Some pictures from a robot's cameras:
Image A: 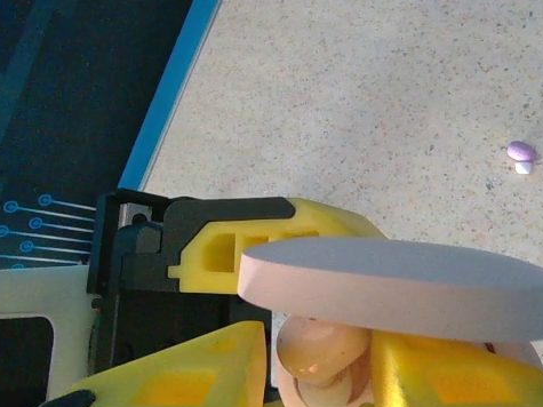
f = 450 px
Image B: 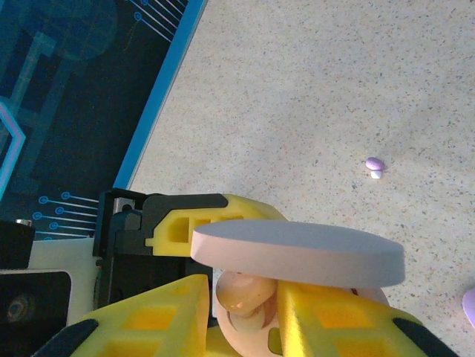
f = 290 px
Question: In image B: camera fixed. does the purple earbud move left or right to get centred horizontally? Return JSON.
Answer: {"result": "left"}

